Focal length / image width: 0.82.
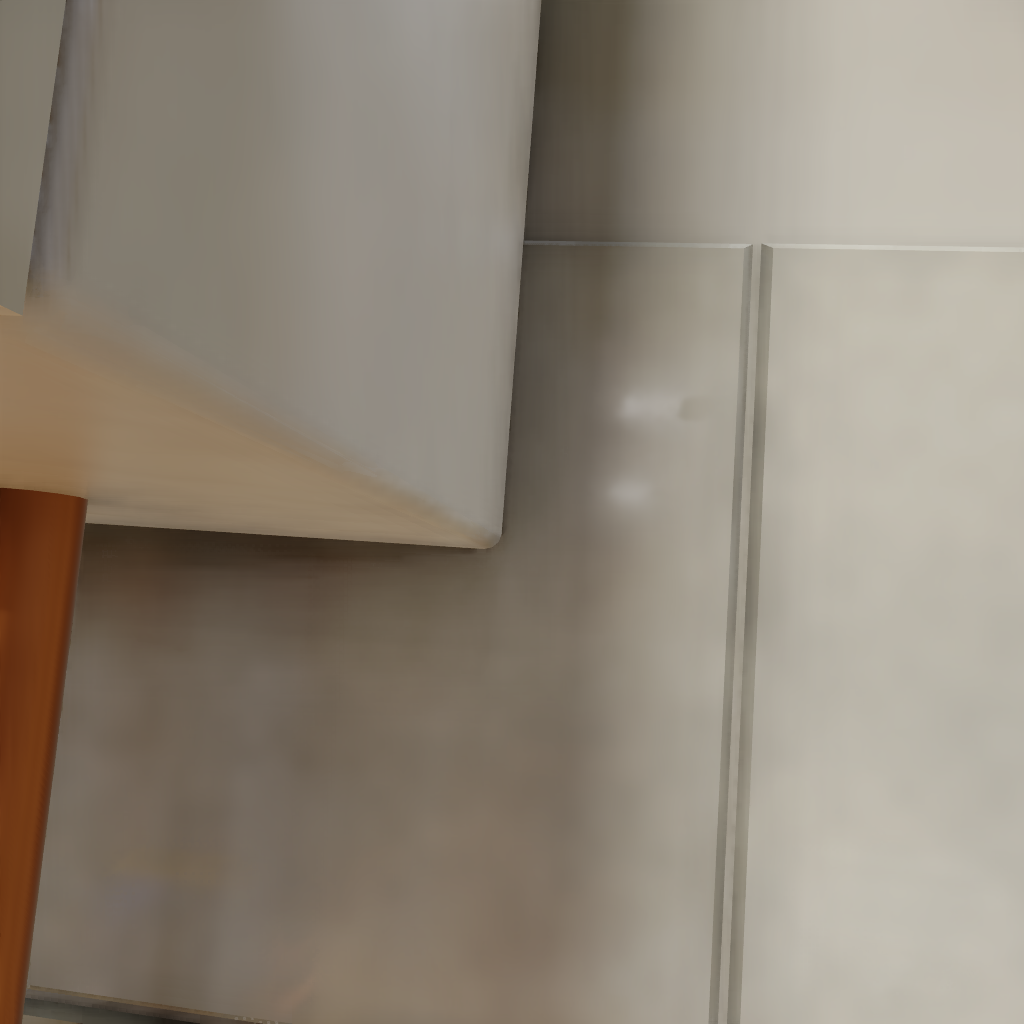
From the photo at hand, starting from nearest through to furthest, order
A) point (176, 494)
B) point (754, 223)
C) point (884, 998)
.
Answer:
point (176, 494) < point (884, 998) < point (754, 223)

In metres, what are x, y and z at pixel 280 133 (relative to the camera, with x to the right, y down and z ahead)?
(-0.019, -0.031, 0.070)

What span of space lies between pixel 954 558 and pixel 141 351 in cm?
19.2

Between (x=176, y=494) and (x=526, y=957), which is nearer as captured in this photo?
(x=176, y=494)

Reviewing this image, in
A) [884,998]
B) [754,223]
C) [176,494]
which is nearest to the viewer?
[176,494]

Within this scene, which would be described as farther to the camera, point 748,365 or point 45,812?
point 748,365

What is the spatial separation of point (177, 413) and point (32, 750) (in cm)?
10.1

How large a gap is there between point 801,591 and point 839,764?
4.0 centimetres

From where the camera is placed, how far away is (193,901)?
0.693 ft

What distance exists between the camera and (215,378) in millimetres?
63

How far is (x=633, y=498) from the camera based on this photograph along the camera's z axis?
0.209 meters

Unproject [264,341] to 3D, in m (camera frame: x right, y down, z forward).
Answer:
(-0.020, -0.014, 0.069)

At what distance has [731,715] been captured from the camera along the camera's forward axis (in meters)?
0.203

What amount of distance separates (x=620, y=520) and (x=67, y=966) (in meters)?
0.178

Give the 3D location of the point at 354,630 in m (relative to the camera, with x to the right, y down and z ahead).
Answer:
(-0.040, 0.030, 0.214)

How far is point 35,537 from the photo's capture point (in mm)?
138

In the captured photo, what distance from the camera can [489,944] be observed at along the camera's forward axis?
20.1 cm

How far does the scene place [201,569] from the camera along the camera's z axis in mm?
221

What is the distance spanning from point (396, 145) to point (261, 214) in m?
0.041

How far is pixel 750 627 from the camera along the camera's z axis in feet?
0.666

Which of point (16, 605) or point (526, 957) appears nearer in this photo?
point (16, 605)

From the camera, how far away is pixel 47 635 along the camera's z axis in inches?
5.48

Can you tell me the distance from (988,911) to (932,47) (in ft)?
0.682
